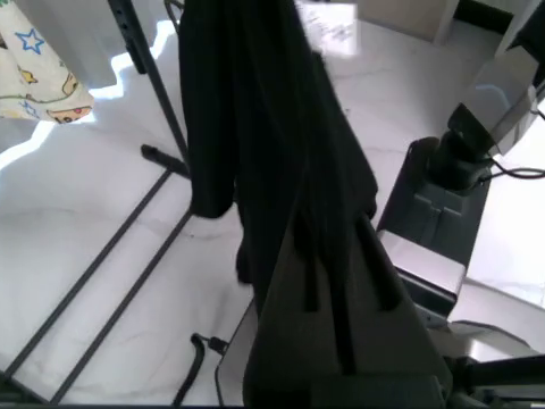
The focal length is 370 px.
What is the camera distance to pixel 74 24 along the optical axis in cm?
127.6

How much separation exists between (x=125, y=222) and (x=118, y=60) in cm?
70.8

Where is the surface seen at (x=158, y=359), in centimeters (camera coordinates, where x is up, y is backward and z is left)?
(-38.8, -93.5, 28.4)

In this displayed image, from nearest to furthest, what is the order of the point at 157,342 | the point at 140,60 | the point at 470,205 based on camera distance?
the point at 470,205 → the point at 140,60 → the point at 157,342

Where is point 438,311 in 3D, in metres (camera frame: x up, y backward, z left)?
(-0.160, -0.536, -0.248)

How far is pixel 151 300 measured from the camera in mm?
1009

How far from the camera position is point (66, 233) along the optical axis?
1.108m

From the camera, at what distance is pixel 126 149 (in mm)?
1253

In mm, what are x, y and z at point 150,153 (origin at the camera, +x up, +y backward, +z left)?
(164, -1221, 394)

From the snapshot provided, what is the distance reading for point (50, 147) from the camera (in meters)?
1.256

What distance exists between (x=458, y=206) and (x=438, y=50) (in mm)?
1171

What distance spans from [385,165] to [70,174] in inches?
40.10

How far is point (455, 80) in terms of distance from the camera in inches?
55.46

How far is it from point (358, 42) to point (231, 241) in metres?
1.010

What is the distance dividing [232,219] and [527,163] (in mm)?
1032

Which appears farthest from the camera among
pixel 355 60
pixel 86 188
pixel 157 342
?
pixel 355 60

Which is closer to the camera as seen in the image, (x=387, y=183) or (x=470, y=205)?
(x=470, y=205)

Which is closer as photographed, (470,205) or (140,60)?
(470,205)

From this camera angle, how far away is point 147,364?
0.929m

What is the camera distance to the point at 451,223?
577mm

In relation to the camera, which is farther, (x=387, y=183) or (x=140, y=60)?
(x=387, y=183)

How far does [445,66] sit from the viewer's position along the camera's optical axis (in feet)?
4.746

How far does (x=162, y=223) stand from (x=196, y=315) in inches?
11.82
